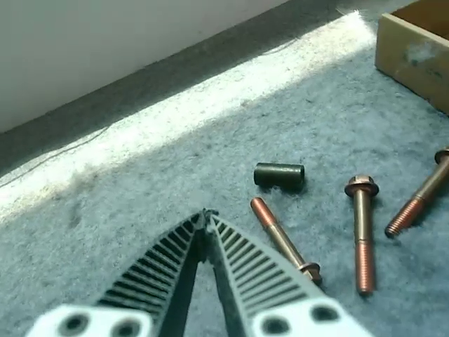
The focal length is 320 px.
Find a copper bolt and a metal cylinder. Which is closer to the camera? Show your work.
Copper bolt: at (311, 269), depth: about 17.8 cm
Metal cylinder: at (284, 175), depth: about 22.5 cm
Compare the depths: 17.8 < 22.5
Closer: copper bolt
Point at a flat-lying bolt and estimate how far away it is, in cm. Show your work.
Location: (360, 187)
Opposite edges: (361, 175), (361, 294)
Size in pixels = 294 - 175 = 119 px
Physical size: about 7.3 cm
Distance = focal length * physical size / size in pixels = 320 * 7.3 / 119 = 19.6 cm
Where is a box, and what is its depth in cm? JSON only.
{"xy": [412, 49], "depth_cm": 23.9}
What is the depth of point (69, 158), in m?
0.342
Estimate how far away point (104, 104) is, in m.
0.399
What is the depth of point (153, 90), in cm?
38.7
